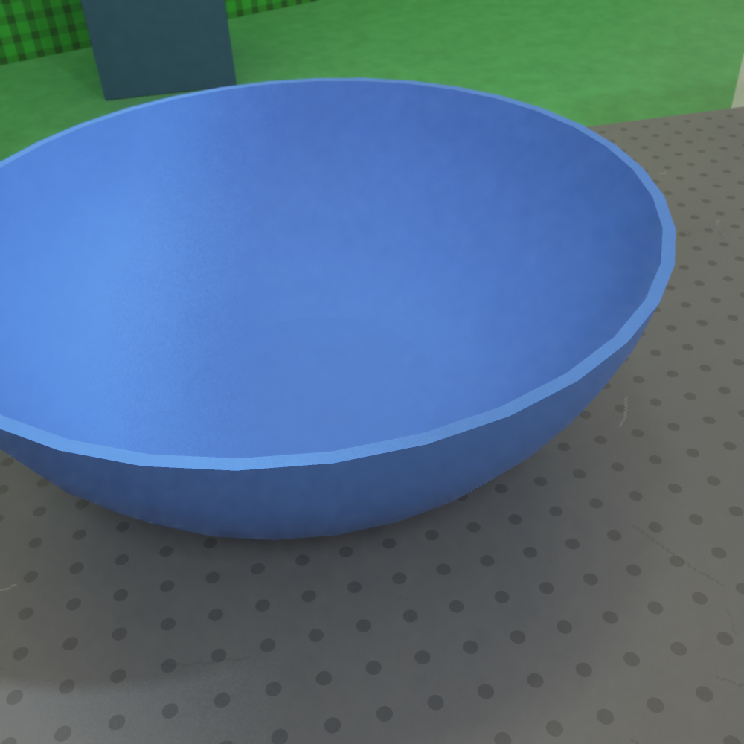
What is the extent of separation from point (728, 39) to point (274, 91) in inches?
105.72

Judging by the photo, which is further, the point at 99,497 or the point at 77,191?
the point at 77,191

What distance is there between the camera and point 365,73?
2.459 metres

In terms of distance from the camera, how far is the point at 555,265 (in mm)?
257

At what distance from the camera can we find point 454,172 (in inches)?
11.40

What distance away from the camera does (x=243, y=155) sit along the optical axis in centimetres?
30.0

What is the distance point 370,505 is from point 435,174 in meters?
0.163

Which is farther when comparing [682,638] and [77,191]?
[77,191]

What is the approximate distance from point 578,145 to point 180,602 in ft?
0.563

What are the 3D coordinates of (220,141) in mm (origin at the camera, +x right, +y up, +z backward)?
(-53, 81, -297)

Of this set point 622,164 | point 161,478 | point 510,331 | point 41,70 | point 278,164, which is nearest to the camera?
point 161,478

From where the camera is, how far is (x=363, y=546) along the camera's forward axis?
0.216m

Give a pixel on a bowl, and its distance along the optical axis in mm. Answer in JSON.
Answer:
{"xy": [314, 299], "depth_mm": 296}

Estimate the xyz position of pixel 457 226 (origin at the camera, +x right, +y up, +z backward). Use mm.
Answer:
(30, 50, -289)

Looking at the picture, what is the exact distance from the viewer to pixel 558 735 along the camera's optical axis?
0.574ft

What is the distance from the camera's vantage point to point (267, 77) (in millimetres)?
2464

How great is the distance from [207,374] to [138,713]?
0.113 m

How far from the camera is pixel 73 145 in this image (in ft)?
0.882
